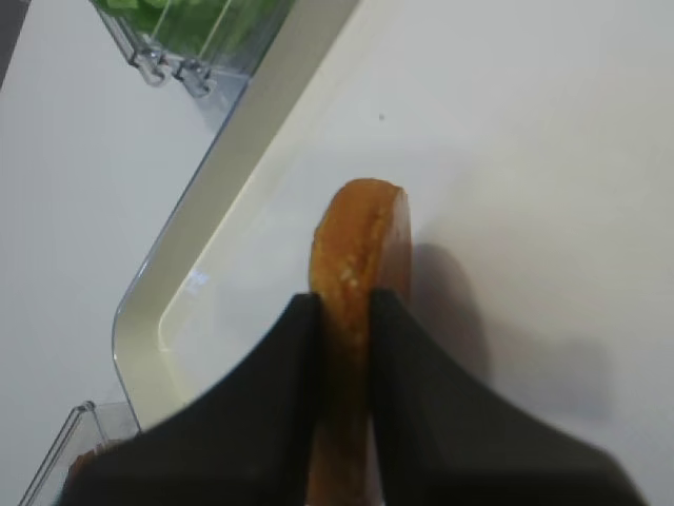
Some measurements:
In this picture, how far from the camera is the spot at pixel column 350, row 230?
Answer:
approximately 12.3 cm
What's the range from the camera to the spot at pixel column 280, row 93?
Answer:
approximately 25.1 cm
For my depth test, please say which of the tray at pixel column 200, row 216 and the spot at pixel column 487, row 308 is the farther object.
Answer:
the tray at pixel column 200, row 216
